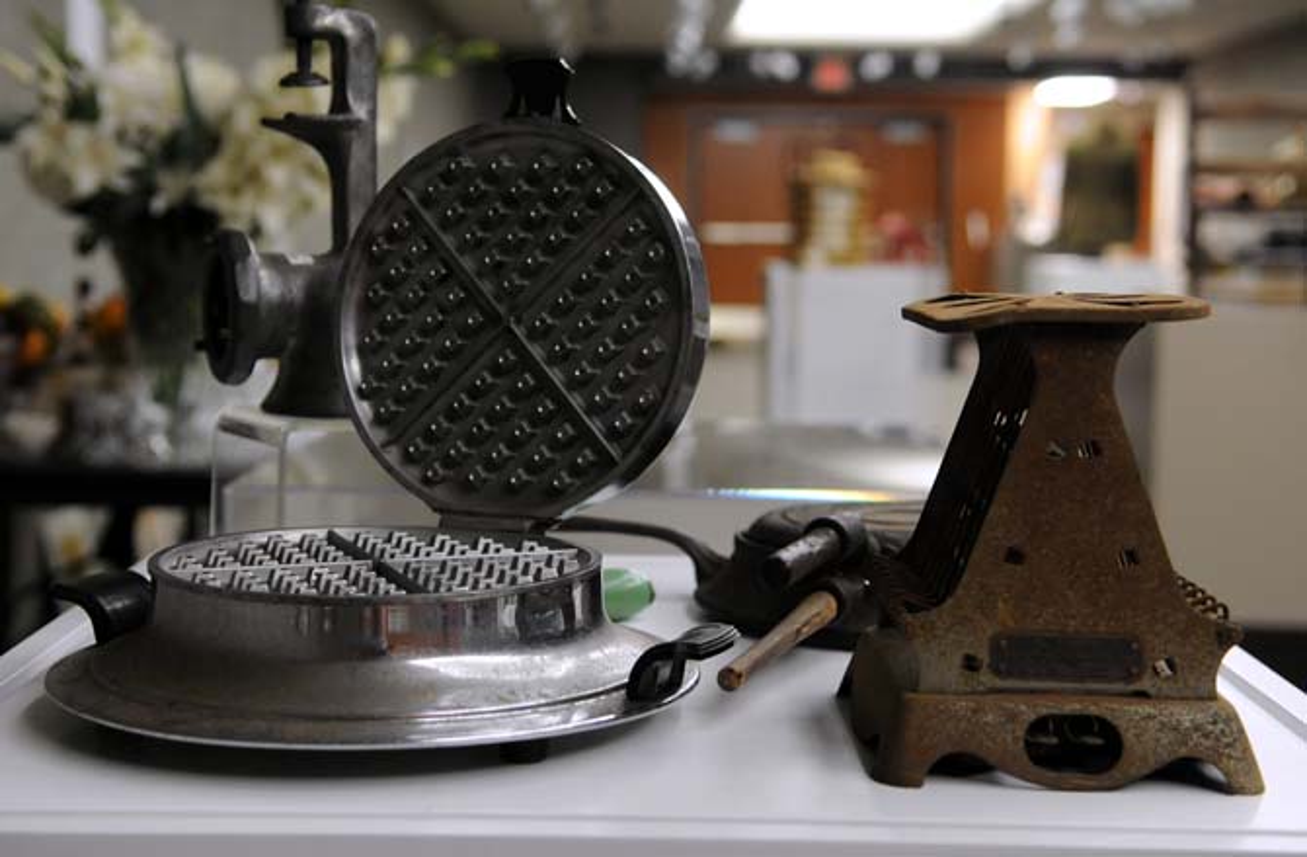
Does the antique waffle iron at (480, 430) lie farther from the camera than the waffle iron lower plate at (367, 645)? Yes
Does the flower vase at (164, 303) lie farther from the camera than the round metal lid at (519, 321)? Yes
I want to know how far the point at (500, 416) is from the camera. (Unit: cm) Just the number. 118.6
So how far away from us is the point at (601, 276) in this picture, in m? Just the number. 1.169
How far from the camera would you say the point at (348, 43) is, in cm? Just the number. 128.0
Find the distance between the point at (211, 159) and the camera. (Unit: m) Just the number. 2.191
